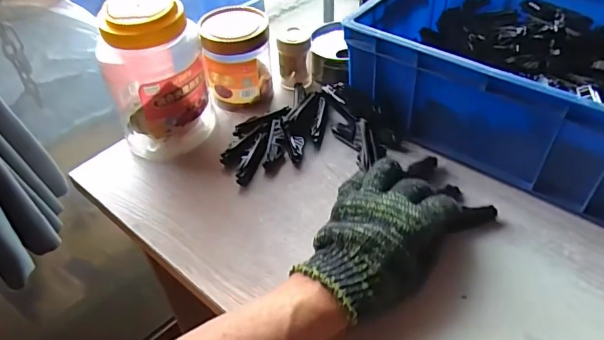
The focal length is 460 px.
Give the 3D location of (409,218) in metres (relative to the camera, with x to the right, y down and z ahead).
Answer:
(0.090, 0.041, 0.389)

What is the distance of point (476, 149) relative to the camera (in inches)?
19.95

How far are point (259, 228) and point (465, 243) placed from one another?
0.665 ft

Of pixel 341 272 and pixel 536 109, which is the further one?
pixel 536 109

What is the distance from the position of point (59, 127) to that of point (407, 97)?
920 millimetres

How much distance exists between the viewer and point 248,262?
0.45 metres

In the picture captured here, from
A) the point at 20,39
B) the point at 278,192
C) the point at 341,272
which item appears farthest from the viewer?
the point at 20,39

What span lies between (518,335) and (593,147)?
0.590ft

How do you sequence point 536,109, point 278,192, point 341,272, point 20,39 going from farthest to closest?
point 20,39, point 278,192, point 536,109, point 341,272

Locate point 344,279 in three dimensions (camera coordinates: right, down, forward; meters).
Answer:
(0.034, 0.087, 0.367)

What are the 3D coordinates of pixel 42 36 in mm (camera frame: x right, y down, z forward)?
(-506, -261, 896)

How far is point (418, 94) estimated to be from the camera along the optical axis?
51.0 cm

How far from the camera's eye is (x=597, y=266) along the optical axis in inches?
16.77

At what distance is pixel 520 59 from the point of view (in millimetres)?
580

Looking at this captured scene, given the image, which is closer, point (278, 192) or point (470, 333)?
point (470, 333)

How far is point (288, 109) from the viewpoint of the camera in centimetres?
57.7

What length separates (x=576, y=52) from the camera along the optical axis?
0.57 m

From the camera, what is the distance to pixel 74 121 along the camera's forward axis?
1162 millimetres

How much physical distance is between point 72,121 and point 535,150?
1.07m

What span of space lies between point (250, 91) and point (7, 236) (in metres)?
0.33

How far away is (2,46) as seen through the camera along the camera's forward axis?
82.8 cm

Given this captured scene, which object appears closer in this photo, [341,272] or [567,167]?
[341,272]

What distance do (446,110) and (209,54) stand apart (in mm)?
288
